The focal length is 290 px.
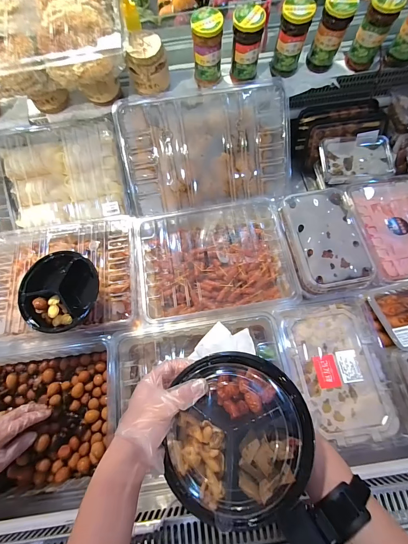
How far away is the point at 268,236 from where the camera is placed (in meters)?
0.707

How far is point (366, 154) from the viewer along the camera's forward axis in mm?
724

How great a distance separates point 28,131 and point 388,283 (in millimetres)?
902

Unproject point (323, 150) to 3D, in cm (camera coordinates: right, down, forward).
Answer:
(30.7, -31.1, 73.2)

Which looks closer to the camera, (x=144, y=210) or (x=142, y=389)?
(x=142, y=389)

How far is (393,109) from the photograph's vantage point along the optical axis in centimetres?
74.1

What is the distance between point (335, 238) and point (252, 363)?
0.425 metres

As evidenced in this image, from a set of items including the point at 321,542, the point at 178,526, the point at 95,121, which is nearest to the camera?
the point at 321,542

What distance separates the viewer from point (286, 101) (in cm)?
64.7

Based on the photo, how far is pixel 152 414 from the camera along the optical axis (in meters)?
0.314

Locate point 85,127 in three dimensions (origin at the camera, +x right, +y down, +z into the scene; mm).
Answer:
(-288, -350, 691)

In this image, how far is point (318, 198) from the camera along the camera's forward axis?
0.697m

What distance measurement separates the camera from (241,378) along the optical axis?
0.359m

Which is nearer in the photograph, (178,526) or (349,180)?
(178,526)

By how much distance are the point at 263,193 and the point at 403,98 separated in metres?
0.424

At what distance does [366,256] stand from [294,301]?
0.629 ft

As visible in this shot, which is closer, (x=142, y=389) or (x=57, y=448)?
(x=142, y=389)

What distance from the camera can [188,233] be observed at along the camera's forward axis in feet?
2.283

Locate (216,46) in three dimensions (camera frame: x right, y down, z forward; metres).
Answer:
(0.028, -0.480, 0.605)

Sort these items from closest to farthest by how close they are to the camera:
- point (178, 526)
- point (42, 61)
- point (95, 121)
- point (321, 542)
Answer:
point (321, 542) → point (178, 526) → point (42, 61) → point (95, 121)

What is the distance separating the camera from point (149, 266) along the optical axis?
694 mm

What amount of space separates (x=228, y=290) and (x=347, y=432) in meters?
0.357

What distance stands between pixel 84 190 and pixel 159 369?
21.32 inches
